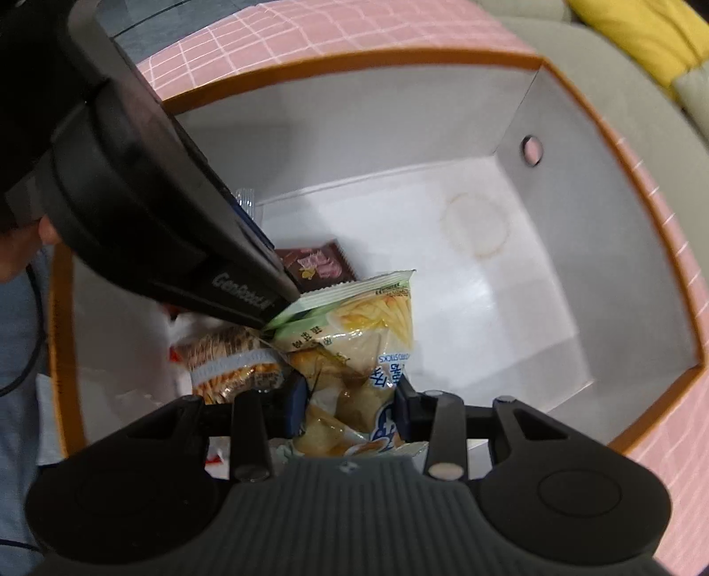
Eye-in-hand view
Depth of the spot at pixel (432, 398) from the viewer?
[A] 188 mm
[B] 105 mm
[B] 105 mm
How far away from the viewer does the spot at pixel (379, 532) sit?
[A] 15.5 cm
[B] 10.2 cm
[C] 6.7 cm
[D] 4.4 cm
[D] 4.4 cm
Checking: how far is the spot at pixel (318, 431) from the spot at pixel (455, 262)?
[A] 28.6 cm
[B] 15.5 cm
[B] 15.5 cm
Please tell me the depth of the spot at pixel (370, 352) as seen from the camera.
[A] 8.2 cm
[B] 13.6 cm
[B] 13.6 cm
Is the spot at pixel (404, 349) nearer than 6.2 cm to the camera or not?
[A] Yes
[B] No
[B] No
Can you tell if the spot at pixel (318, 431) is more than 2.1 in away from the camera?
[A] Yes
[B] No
[A] Yes
